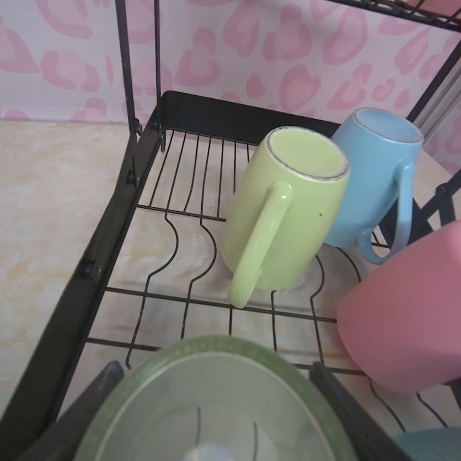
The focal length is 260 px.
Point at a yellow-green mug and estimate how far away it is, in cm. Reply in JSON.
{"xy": [286, 205], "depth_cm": 15.7}
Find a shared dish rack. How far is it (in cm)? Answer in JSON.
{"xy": [211, 123], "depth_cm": 35.5}
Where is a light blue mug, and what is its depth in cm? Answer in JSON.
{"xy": [380, 141], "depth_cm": 20.1}
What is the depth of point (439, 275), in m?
0.141
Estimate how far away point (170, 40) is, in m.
0.363
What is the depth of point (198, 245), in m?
0.249
